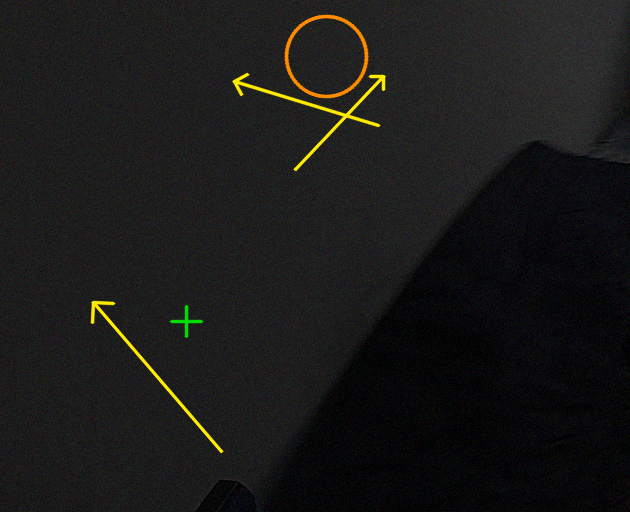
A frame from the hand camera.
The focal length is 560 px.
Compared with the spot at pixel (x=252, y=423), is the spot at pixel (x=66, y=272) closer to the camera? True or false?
True
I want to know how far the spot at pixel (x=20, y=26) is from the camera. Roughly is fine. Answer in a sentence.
Measured from the camera, the spot at pixel (x=20, y=26) is 0.15 meters away.
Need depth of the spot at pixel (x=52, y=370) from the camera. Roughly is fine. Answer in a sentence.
The range from the camera to the spot at pixel (x=52, y=370) is 0.20 meters.
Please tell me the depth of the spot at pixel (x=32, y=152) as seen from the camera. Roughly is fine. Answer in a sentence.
The spot at pixel (x=32, y=152) has a depth from the camera of 0.17 meters.
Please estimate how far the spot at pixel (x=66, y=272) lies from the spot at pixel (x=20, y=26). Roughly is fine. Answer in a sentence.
Between the spot at pixel (x=66, y=272) and the spot at pixel (x=20, y=26), the distance is 0.09 meters.
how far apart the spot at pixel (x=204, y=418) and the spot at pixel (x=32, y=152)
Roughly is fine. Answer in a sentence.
The spot at pixel (x=32, y=152) lies at a distance from the spot at pixel (x=204, y=418) of about 0.17 meters.
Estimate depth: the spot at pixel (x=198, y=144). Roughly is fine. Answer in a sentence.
Relative to the camera, the spot at pixel (x=198, y=144) sits at a depth of 0.23 meters.
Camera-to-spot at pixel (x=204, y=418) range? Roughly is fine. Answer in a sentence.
Looking through the camera, the spot at pixel (x=204, y=418) is about 0.28 meters away.
